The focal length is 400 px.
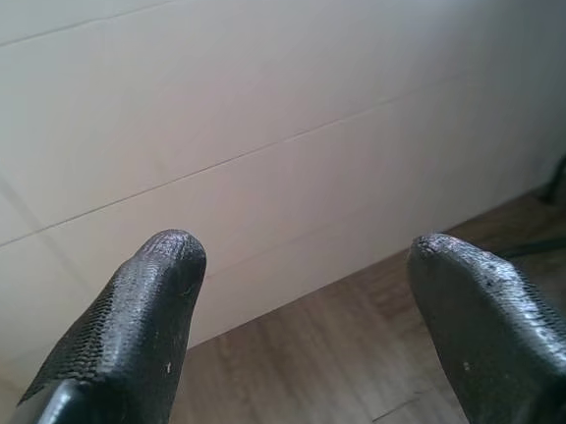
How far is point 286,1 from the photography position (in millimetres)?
533

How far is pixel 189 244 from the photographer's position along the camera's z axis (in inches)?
3.66

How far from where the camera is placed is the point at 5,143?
0.51m

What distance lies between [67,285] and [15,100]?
0.34 metres

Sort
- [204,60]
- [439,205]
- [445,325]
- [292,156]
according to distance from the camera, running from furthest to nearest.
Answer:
1. [439,205]
2. [292,156]
3. [204,60]
4. [445,325]

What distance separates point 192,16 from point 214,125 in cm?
15.7

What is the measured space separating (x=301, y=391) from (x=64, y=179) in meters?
0.59

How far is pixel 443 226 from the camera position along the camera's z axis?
100.8 centimetres

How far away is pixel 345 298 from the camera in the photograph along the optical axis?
93.4cm

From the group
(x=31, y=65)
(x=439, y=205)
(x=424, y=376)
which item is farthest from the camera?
(x=439, y=205)

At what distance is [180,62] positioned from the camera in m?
0.53

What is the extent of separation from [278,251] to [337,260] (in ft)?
0.56

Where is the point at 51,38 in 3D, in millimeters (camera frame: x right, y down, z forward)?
(-274, -206, 461)

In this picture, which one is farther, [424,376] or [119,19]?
[424,376]

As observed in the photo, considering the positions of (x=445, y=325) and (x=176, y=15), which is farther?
(x=176, y=15)

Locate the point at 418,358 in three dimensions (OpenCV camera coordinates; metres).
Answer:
(0.280, 0.305, 0.826)

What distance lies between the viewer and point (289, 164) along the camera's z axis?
0.69 meters

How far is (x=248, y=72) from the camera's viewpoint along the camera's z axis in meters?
0.57

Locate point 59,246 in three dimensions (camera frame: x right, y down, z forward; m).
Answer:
(-0.362, 0.057, 0.638)

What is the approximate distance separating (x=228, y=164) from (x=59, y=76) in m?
0.27

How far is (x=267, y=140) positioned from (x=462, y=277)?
0.59m

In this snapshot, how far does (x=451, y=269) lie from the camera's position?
0.08m
